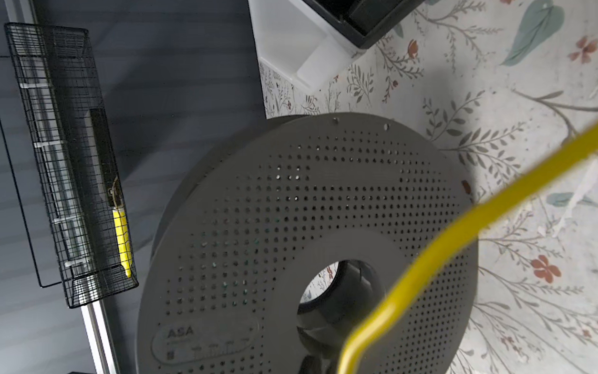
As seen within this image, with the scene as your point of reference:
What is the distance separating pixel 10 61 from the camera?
570 mm

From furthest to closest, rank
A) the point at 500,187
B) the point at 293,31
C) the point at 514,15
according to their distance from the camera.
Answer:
1. the point at 293,31
2. the point at 500,187
3. the point at 514,15

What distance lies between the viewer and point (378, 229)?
6.46 inches

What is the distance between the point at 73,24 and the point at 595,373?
0.79 meters

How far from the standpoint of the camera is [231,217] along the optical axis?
139 mm

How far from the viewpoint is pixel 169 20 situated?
0.64 metres

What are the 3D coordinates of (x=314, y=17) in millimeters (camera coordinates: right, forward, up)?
(13, 237, 116)

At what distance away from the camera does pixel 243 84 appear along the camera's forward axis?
0.70 meters

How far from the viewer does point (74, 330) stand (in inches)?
24.93

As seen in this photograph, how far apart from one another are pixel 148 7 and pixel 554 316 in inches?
28.92

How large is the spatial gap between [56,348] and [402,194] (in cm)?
73.1

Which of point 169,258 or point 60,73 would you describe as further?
point 60,73

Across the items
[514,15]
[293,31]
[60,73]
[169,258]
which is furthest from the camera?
[60,73]

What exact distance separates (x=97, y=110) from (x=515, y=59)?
520 mm

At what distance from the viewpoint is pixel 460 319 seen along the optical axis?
0.19 metres

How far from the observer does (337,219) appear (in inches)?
6.11

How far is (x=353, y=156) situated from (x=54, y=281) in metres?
0.67

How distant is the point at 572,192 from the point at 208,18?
0.68 m

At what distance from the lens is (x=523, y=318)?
6.98 inches

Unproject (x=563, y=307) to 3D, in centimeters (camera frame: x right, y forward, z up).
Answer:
(13.8, 15.4, -5.9)

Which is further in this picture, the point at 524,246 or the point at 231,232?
the point at 524,246

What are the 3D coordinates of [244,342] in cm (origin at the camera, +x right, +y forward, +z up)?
(-2.4, 14.6, -6.5)
